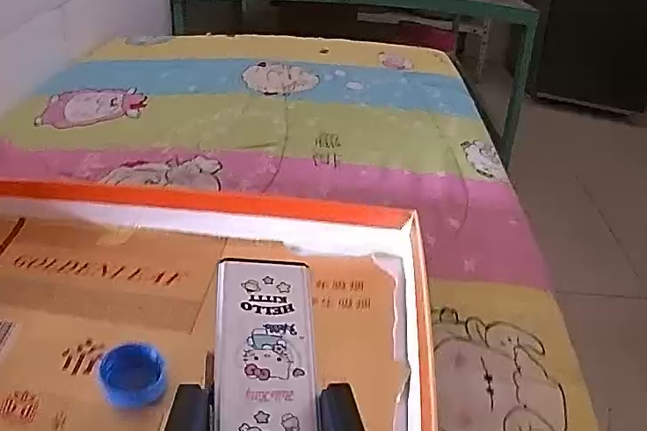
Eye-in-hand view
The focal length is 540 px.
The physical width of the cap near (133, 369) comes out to 1.2 inches.
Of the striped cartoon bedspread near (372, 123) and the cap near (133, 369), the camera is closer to the cap.
